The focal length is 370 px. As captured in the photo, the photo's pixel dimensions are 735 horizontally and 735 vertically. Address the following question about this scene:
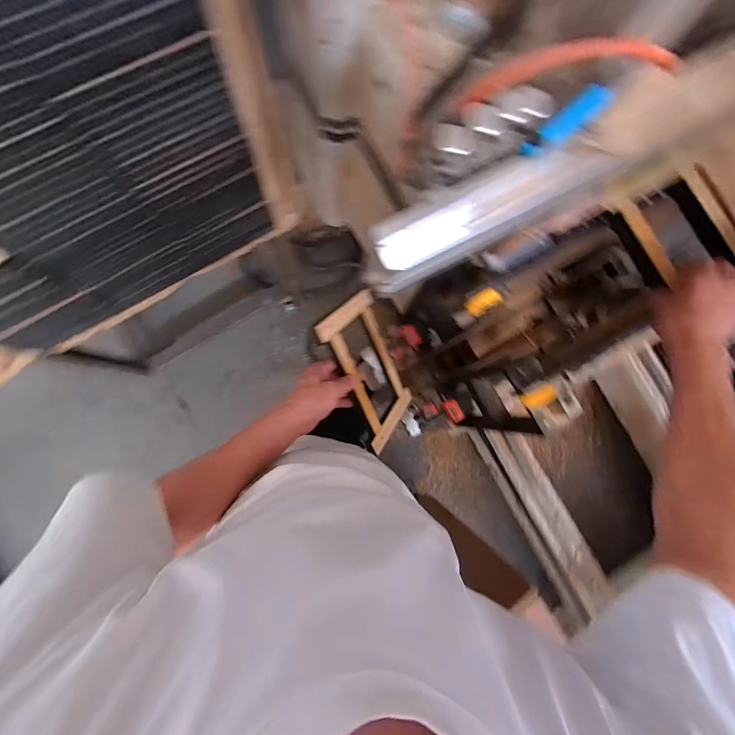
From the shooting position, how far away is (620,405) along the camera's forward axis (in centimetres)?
145.4

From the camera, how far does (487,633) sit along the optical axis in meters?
0.23

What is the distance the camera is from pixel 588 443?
62.33 inches

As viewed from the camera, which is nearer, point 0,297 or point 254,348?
point 0,297

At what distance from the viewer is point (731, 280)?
17.05 inches

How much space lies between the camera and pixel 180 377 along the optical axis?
140.4cm

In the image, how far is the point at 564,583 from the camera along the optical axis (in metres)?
1.28

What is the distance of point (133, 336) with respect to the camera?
133.6 cm

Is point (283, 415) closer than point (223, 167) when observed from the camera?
Yes

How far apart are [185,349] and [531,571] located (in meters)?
1.57

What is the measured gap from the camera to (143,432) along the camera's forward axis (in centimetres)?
137.1

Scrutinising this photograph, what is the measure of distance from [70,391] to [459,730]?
1.84 m

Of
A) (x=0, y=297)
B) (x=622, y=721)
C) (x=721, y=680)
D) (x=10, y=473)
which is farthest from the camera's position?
(x=10, y=473)

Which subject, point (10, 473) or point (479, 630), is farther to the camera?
point (10, 473)

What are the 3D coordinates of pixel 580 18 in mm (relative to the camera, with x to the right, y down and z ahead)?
(157, -258, 272)

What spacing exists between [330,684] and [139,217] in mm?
635

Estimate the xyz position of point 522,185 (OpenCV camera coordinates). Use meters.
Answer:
(0.114, -0.134, 0.270)

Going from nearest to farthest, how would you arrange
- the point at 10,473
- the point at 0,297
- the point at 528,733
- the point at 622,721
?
the point at 528,733
the point at 622,721
the point at 0,297
the point at 10,473

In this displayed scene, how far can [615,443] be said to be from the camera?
1.50 meters

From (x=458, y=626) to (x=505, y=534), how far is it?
1430 millimetres

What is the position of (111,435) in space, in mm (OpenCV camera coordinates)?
(-1076, 285, 1546)

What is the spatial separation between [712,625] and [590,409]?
146.9 centimetres

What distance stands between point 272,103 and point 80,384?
1.31 meters
